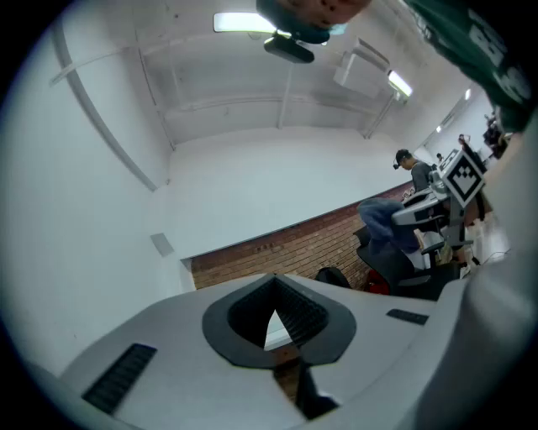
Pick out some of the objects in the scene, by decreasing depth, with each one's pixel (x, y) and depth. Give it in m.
red bag: [376, 284], 1.077 m
black backpack: [330, 275], 0.999 m

